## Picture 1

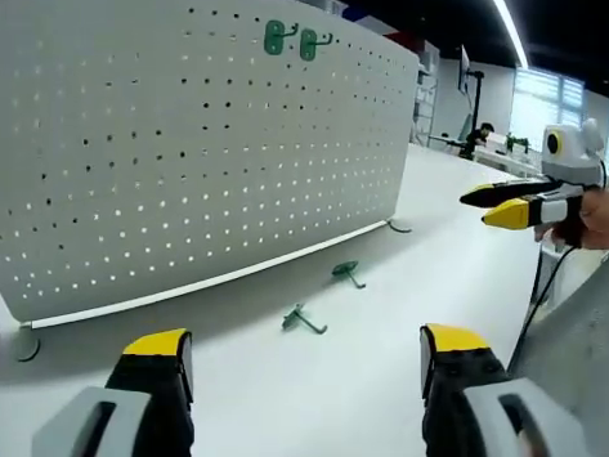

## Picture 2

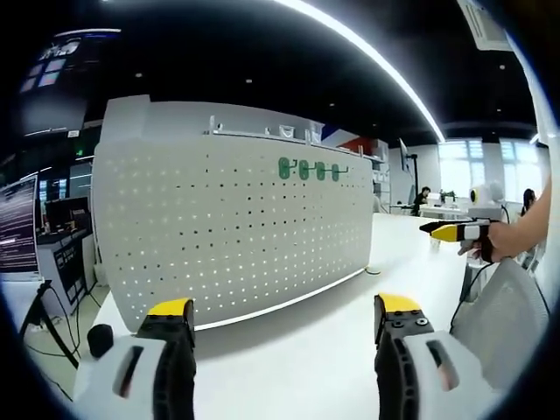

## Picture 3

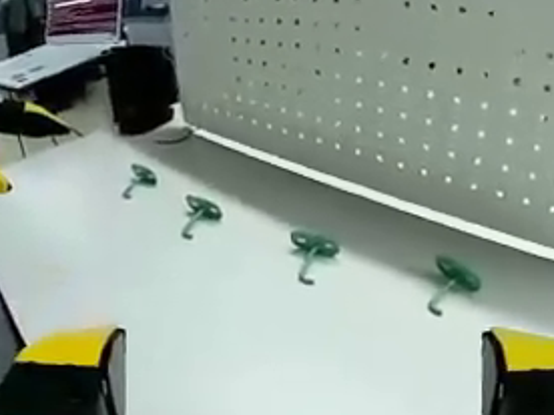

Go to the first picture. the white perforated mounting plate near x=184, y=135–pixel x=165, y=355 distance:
23 centimeters
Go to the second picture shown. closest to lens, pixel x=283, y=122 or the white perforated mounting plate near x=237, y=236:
the white perforated mounting plate near x=237, y=236
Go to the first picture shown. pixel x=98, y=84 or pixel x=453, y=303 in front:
pixel x=98, y=84
